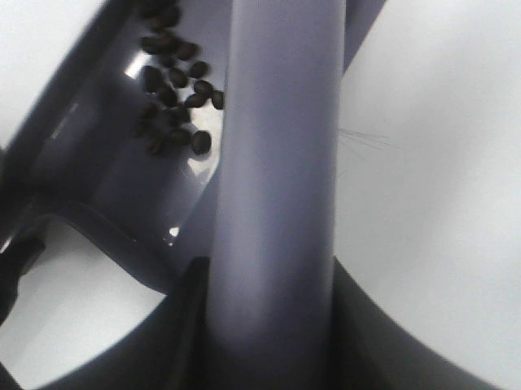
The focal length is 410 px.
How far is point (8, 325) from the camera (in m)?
0.200
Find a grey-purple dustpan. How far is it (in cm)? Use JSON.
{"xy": [121, 178], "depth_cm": 19.1}
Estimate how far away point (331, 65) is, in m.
0.100
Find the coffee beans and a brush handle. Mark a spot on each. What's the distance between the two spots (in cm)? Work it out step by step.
Coffee beans: pixel (170, 96), depth ~ 18.5 cm
Brush handle: pixel (278, 146), depth ~ 9.4 cm
Gap across the image ~ 5.4 cm
Depth gap = 18.5 - 9.4 = 9.1 cm
Straight-line distance = sqrt(gap across the image**2 + depth gap**2) = sqrt(5.4**2 + 9.1**2) = 10.6 cm
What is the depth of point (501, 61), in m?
0.176
